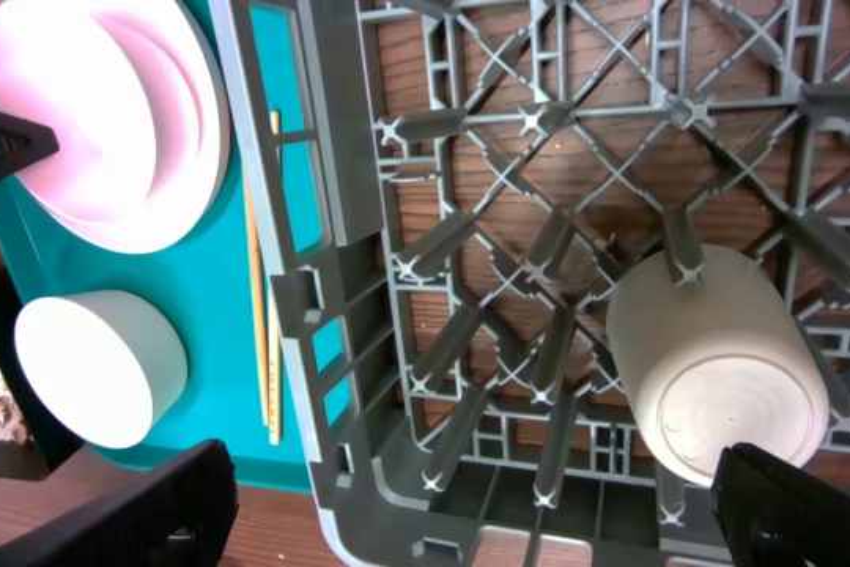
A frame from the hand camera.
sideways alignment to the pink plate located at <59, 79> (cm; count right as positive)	-24
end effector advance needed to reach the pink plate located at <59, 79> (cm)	24
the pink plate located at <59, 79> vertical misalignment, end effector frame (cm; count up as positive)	6
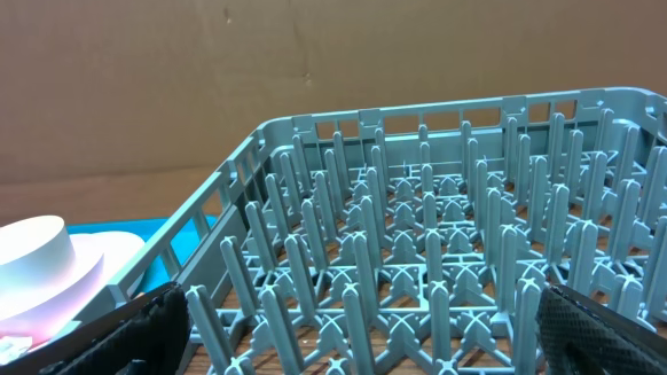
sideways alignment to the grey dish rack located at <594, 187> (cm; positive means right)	22
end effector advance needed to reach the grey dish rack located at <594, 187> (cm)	24
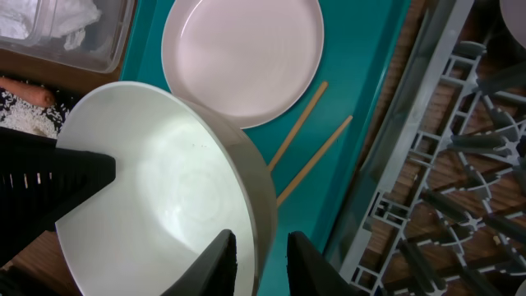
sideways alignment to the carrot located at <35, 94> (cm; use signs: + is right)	-32
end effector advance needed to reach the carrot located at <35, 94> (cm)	30
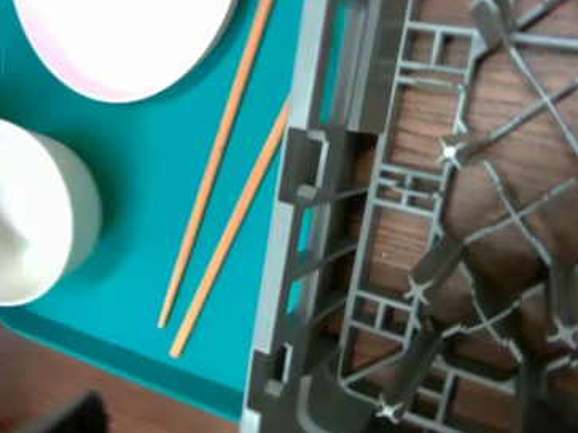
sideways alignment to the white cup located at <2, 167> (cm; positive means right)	-22
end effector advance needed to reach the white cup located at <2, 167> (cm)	27
